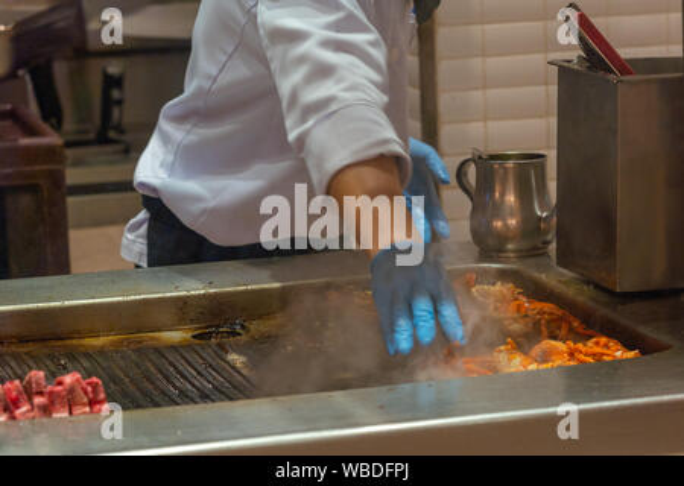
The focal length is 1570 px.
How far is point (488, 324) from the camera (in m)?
2.917
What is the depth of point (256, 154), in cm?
318.0
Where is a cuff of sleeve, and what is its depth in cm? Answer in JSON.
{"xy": [351, 143], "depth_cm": 260.0}
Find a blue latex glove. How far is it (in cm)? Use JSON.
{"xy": [414, 301], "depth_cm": 269.6}
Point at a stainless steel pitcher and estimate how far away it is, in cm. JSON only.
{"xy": [509, 204], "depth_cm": 315.9}
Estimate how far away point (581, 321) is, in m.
2.834
